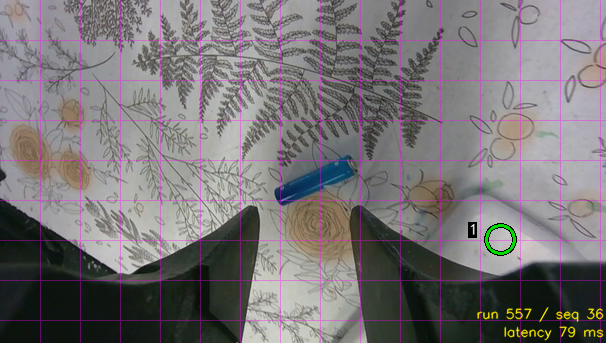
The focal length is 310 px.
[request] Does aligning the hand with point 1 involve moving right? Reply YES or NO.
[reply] YES.
